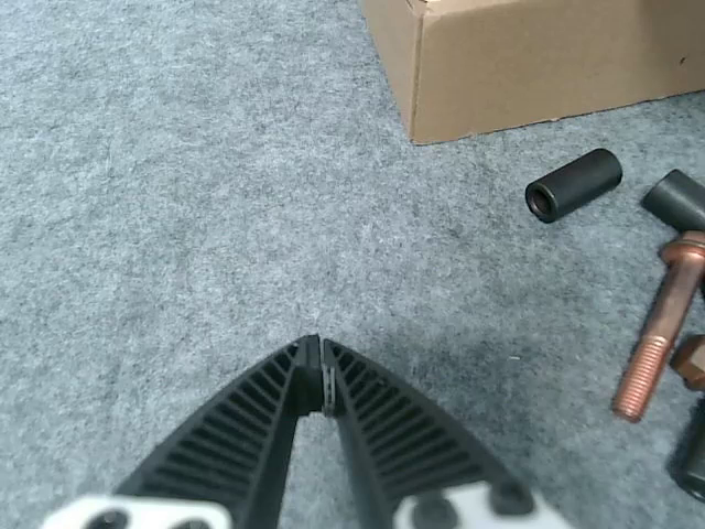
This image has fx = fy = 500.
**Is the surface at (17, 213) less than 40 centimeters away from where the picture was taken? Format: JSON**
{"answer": true}

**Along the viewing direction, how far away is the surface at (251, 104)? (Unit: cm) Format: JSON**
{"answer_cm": 24.6}

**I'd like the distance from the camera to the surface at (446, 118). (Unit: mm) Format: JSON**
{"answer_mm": 215}

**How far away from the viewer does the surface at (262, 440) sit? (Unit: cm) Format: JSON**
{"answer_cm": 9.3}

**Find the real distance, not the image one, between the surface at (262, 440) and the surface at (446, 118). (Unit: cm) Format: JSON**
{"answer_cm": 16.5}

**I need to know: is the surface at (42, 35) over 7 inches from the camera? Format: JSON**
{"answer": true}

